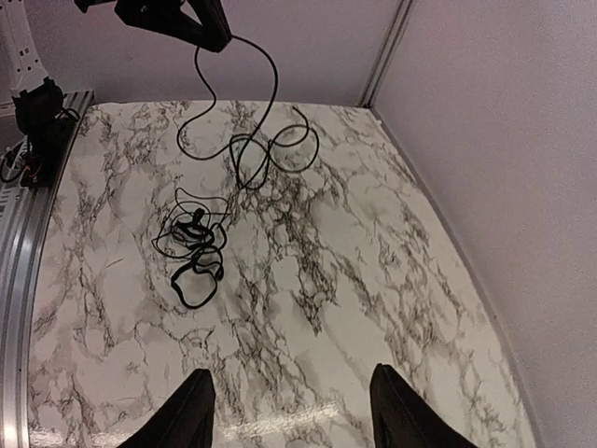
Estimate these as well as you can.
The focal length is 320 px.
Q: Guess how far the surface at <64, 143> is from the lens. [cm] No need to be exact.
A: Its depth is about 51 cm.
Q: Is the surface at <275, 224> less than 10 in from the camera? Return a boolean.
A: False
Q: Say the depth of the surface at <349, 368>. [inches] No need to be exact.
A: Roughly 15 in.
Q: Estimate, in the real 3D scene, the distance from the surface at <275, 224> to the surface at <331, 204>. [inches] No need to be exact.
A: 4 in or so.
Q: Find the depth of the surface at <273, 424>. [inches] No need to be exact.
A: I'd estimate 13 in.
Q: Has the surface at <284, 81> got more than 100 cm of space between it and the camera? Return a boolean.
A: False
